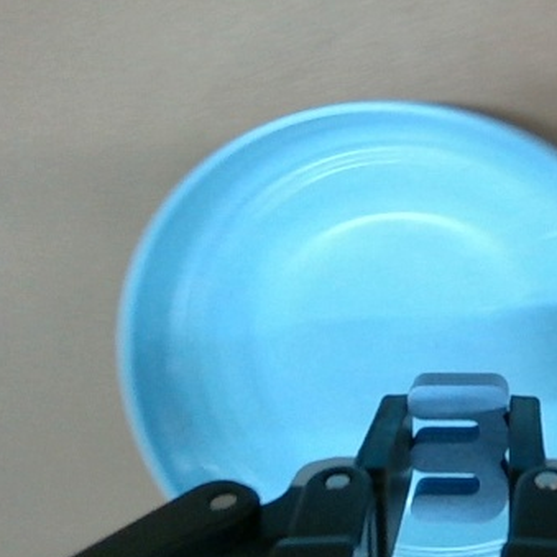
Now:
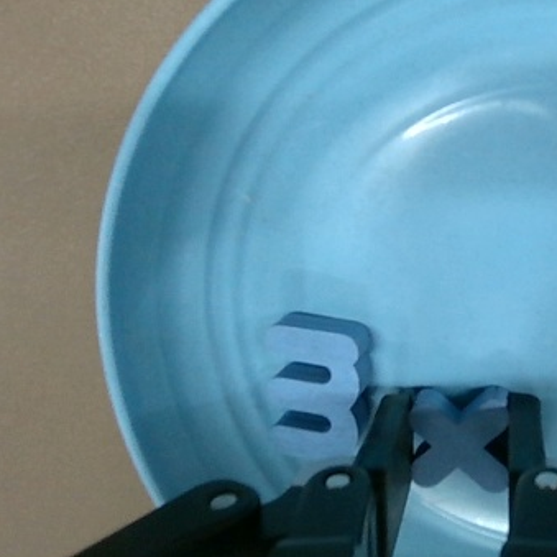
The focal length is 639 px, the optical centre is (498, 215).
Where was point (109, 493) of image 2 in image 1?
[126, 486]
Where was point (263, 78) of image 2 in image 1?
[218, 213]
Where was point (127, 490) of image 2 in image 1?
[138, 483]
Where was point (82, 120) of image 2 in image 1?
[104, 234]
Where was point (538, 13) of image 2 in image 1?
[383, 171]
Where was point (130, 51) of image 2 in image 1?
[135, 191]
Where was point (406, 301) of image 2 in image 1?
[318, 347]
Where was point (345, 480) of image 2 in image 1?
on the gripper
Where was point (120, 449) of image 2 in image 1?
[133, 454]
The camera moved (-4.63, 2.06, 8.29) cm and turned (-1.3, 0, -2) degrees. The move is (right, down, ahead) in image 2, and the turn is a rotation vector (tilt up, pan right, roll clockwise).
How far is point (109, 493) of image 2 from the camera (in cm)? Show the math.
In image 1: (126, 486)
Lens distortion: small
Corrected for the turn = (126, 486) rotated by (1.3, 0, 2) degrees = (120, 456)
Disparity in y = 456 - 493 = -37 px
Pixels from centre = 456 - 215 = 241 px
Depth = (focal length * move down - pixels from centre * move ahead) / disparity = (639 * 2.06 - 241 * 8.29) / (-37) = (1316.34 - 1997.89) / (-37) = -681.55 / (-37) = 18.4 cm
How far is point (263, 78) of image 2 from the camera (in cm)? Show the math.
In image 1: (218, 213)
Lens distortion: small
Corrected for the turn = (218, 213) rotated by (1.3, 0, 2) degrees = (218, 189)
Disparity in y = 189 - 78 = 111 px
Pixels from centre = 189 - 215 = -26 px
Depth = (focal length * move down - pixels from centre * move ahead) / disparity = (639 * 2.06 - (-26) * 8.29) / 111 = (1316.34 - (-215.54)) / 111 = 1531.88 / 111 = 13.8 cm
